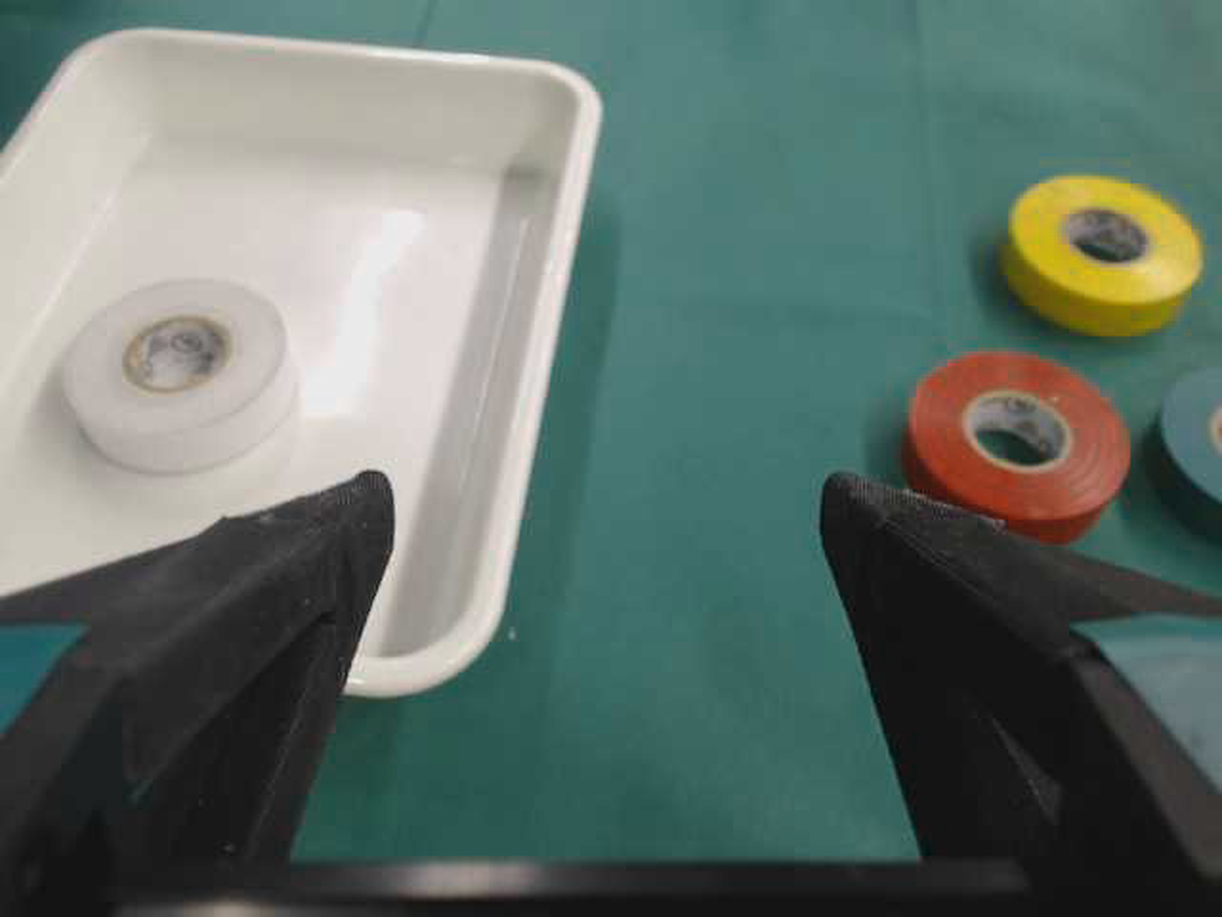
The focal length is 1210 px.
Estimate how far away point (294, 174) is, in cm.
52.3
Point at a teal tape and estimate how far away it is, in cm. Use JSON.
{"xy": [1190, 421], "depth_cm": 42.4}
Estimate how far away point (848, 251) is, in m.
0.500
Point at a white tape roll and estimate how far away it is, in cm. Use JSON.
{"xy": [180, 377], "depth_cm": 42.7}
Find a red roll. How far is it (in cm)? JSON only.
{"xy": [1051, 495], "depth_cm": 39.9}
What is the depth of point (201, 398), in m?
0.413
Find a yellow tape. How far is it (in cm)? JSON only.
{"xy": [1100, 256], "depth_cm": 50.3}
